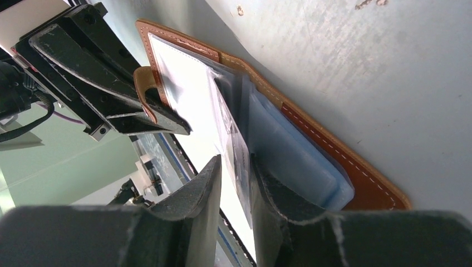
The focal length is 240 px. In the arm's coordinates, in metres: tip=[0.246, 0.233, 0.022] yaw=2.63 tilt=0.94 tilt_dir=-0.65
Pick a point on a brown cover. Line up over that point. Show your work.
Brown cover: pixel (377, 194)
Where the gripper would land: (235, 160)
Gap right in the image ≈ 0.071 m
Gap up in the image ≈ 0.042 m (measured parallel to the ground, though from here the point appears below the landing spot)
Image right, in the arm's axes = (cos(yaw), sin(yaw)) = (cos(2.63), sin(2.63)) = (-0.872, 0.490)
Image up, in the arm's axes = (-sin(yaw), cos(yaw)) = (-0.490, -0.872)
Move = gap right · image right + gap up · image up = 0.071 · (-0.872, 0.490) + 0.042 · (-0.490, -0.872) = (-0.082, -0.002) m
Target = tip + move = (0.246, 0.233) + (-0.082, -0.002) = (0.164, 0.231) m
Length of the move = √((-0.082)² + (-0.002)²) = 0.082 m
Lined up before moving (within 0.02 m)? 0.082 ≥ 0.02, so no
